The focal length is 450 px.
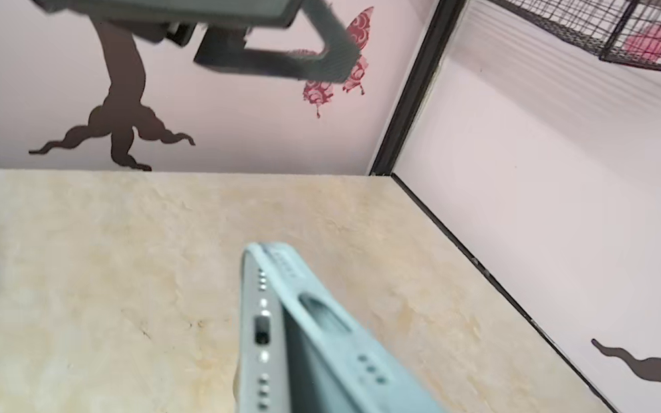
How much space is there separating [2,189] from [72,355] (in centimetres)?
27.0

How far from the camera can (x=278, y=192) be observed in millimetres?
730

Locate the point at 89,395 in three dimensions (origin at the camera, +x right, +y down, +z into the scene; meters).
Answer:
(-0.212, 0.156, 0.364)

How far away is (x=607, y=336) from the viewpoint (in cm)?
64.2

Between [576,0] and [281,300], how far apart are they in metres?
0.70

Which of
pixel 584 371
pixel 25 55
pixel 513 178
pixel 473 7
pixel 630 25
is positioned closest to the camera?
pixel 25 55

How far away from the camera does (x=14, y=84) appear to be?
22.47 inches

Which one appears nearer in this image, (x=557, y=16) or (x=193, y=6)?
(x=193, y=6)

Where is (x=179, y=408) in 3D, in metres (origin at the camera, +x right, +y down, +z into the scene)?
(-0.138, 0.171, 0.385)

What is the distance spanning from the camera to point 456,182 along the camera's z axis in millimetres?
839

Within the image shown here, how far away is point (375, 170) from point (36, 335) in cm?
71.1

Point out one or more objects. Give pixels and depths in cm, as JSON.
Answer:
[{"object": "phone", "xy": [265, 395], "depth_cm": 7.5}]

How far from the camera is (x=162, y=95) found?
0.68 metres

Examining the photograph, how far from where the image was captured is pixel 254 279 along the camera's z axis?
0.354 ft

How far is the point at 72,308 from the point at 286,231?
0.31m

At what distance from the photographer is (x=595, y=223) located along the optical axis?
0.66 meters

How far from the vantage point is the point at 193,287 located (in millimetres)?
506

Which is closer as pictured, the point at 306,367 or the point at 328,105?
the point at 306,367
